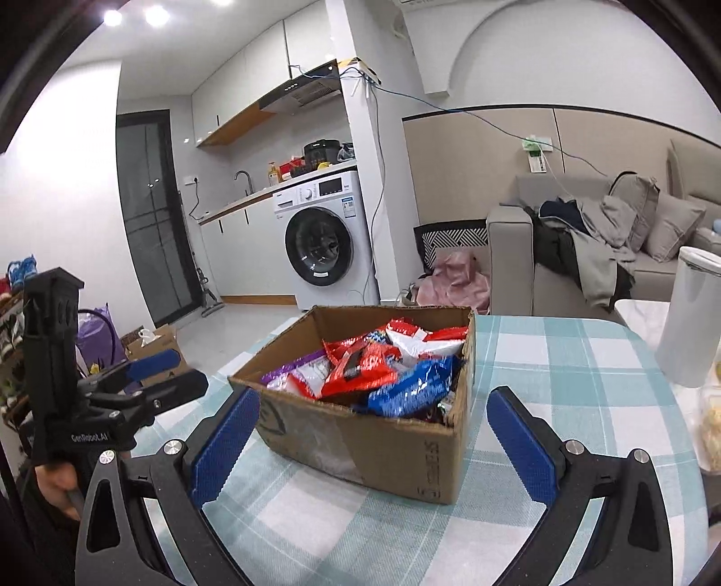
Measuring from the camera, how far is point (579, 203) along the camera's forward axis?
1009 millimetres

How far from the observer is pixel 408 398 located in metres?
0.156

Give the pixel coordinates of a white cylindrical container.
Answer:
(694, 314)

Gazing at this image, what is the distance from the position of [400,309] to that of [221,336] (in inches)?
73.79

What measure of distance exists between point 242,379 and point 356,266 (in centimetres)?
136.3

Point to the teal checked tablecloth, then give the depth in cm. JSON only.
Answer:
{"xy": [564, 373], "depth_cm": 27.9}

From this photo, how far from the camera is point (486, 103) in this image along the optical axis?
1.301 meters

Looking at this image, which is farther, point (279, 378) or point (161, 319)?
point (161, 319)

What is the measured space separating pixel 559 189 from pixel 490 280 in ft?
2.753

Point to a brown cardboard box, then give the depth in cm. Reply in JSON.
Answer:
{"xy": [383, 446], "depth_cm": 16.1}

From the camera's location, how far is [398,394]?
158mm

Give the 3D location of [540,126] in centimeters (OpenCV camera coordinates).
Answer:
(104.2, -116.0, 120.1)

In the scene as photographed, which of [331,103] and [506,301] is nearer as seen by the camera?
[506,301]

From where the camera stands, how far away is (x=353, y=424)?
161 mm

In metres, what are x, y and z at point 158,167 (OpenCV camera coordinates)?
(-1.943, -1.311, 1.669)

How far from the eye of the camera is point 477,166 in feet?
4.973

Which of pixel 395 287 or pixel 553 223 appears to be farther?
pixel 395 287

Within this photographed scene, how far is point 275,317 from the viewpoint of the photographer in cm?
191.8

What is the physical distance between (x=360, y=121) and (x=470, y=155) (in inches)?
29.87

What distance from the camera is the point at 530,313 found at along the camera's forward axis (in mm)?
1062
